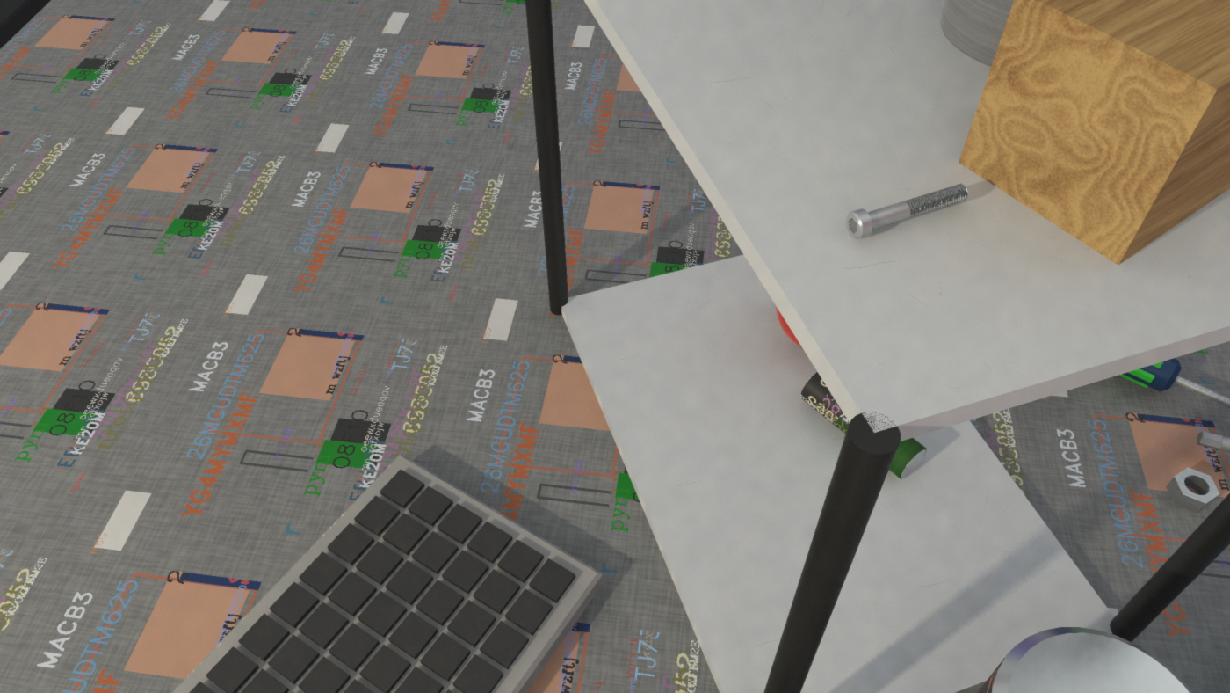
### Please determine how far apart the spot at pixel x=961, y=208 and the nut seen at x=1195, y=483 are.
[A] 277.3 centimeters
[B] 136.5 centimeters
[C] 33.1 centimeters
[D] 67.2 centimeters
C

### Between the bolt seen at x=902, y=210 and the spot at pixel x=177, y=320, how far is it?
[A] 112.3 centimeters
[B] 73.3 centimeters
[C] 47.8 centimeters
C

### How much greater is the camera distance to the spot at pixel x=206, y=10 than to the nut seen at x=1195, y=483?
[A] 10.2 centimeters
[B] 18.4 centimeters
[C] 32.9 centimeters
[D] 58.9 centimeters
C

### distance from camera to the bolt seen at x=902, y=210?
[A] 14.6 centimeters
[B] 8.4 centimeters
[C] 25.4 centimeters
C

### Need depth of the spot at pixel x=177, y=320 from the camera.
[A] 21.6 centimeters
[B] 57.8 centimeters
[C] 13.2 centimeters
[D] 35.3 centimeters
B

